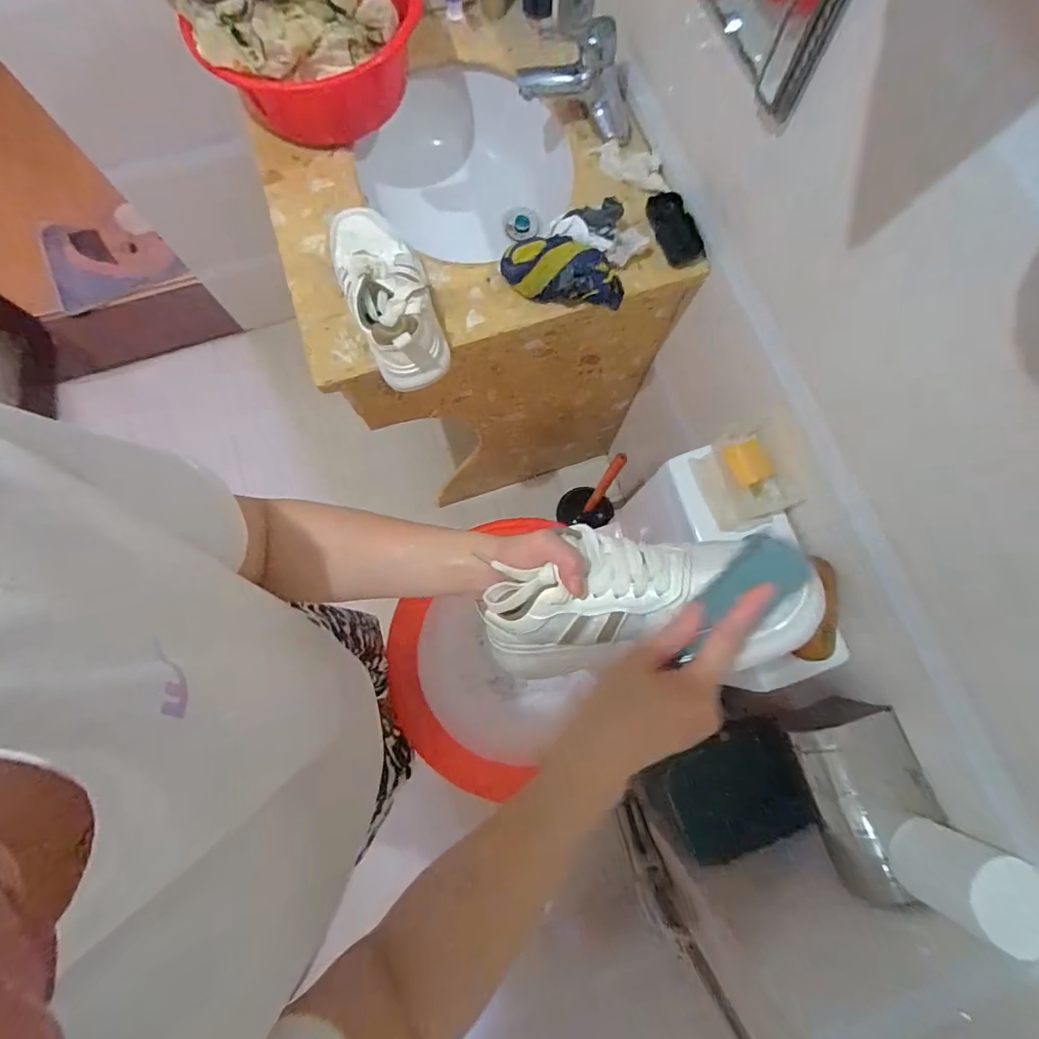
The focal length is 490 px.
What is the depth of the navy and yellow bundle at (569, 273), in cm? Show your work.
Edge pixels: (499, 268), (620, 279)
True size across the line of sight ≈ 16.1 cm
Size in the image = √((620 − 499)² + (279 − 268)²) = 121 px
Distance = focal length × true size ÷ size in the image = 490 × 16.1 ÷ 121 = 65.2 cm
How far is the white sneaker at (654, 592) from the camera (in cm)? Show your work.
Edge pixels: (477, 605), (823, 592)
True size across the line of sight ≈ 26.6 cm
Size in the image = √((823 − 477)² + (605 − 592)²) = 346 px
Distance = focal length × true size ÷ size in the image = 490 × 26.6 ÷ 346 = 37.7 cm
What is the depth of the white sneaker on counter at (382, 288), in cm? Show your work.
Edge pixels: (348, 208), (423, 388)
True size across the line of sight ≈ 25.1 cm
Size in the image = √((423 − 348)² + (388 − 208)²) = 195 px
Distance = focal length × true size ÷ size in the image = 490 × 25.1 ÷ 195 = 63.1 cm
